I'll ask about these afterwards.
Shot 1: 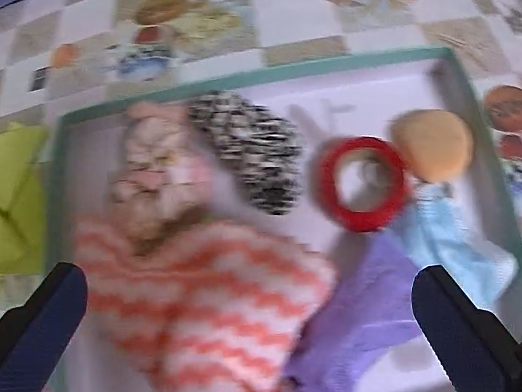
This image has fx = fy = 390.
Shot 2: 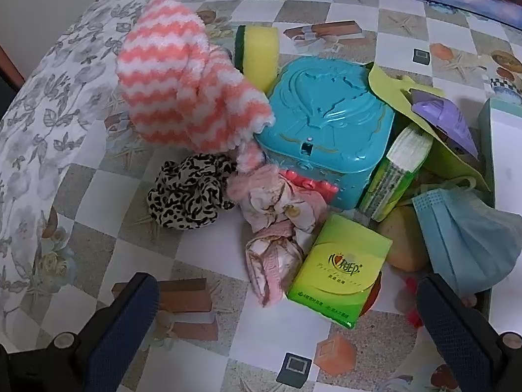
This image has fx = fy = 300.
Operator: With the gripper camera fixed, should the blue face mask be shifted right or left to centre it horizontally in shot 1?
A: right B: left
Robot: B
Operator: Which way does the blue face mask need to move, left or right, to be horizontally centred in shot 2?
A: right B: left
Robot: B
